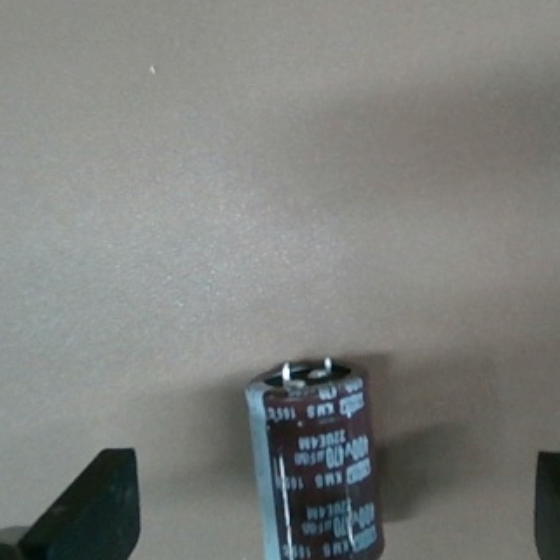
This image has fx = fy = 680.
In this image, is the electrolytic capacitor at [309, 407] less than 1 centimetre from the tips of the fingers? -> No.
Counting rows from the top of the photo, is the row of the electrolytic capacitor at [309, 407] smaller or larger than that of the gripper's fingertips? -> Smaller.
